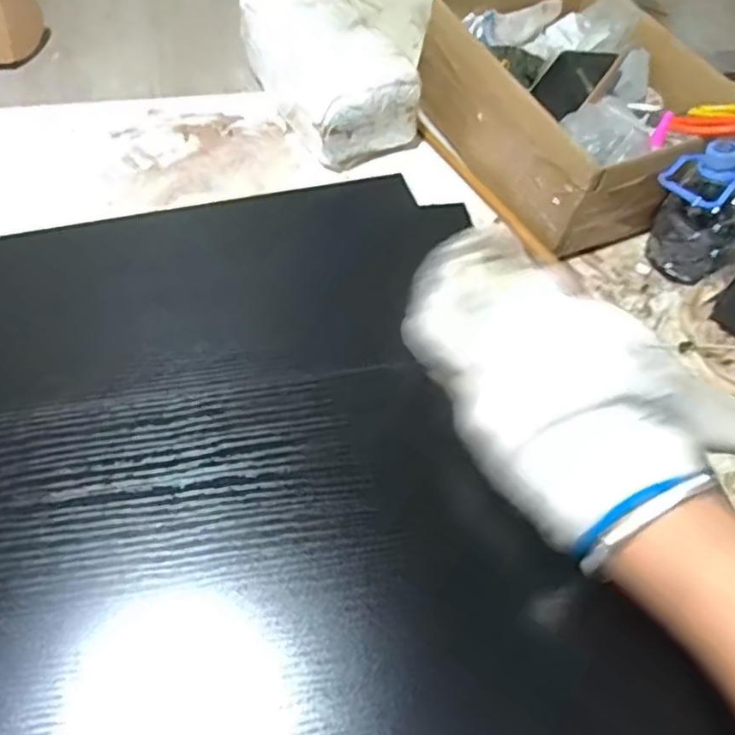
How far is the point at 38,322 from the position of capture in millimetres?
666

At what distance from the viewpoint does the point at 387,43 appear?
75.5cm

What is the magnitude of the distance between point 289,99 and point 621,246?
0.411 m

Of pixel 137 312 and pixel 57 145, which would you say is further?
pixel 57 145

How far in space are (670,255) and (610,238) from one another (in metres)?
0.064

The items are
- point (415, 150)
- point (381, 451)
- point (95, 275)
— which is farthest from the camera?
point (415, 150)

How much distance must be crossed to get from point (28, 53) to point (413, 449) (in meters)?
0.693

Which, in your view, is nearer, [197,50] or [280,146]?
[280,146]

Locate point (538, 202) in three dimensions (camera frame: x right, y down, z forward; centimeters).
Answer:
(17.7, -17.1, 70.5)

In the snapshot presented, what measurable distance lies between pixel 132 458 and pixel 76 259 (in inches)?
8.38

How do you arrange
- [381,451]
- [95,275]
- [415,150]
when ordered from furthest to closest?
[415,150], [381,451], [95,275]

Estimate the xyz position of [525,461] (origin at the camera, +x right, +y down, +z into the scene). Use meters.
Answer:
(0.071, 0.042, 0.305)

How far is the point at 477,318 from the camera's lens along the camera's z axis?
35.2cm

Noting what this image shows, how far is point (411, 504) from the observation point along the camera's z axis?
2.407 ft

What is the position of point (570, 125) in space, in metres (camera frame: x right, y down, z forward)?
(0.198, -0.237, 0.666)

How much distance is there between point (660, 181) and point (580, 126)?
3.92 inches

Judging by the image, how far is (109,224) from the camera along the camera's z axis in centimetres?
65.9

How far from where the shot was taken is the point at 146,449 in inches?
28.18

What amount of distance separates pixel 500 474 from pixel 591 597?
9.0cm

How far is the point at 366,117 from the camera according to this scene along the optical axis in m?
0.724

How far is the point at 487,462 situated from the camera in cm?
31.3

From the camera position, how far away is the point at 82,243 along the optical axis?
65.6cm

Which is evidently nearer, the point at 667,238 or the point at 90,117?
the point at 667,238
